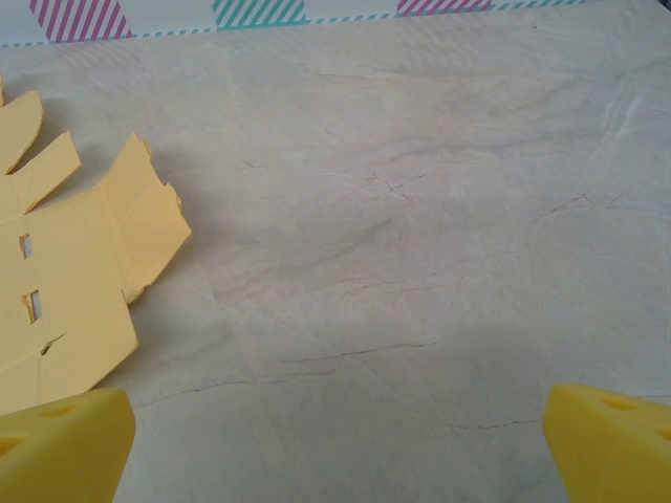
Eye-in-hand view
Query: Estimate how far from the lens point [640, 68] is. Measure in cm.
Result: 28.1
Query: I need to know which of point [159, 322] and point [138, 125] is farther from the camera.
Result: point [138, 125]
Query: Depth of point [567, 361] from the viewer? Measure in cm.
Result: 15.9
